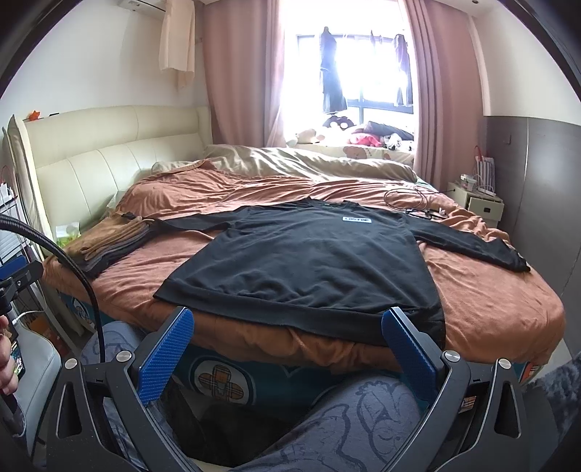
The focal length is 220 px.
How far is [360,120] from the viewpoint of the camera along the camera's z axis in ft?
5.489

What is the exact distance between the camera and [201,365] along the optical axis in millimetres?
372

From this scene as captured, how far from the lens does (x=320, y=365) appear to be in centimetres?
29.1

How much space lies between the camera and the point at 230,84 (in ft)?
4.762

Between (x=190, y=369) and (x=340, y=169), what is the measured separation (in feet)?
4.412

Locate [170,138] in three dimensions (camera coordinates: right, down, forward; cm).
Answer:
(-82.7, -77.4, 137.9)

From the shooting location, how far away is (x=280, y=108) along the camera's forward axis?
1470 mm

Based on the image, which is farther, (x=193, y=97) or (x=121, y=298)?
(x=193, y=97)

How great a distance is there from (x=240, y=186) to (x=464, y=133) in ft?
5.119

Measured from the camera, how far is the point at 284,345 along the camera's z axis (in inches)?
11.62

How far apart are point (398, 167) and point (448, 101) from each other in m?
0.687

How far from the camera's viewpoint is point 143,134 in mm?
1126

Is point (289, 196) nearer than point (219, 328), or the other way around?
point (219, 328)

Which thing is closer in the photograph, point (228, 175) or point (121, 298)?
point (121, 298)

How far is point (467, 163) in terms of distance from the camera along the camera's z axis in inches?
45.86

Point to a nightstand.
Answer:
(483, 203)

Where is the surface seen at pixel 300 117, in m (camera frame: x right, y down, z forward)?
(0.132, -1.108, 1.763)

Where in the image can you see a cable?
(410, 200)

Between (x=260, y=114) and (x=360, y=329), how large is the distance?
67.17 inches
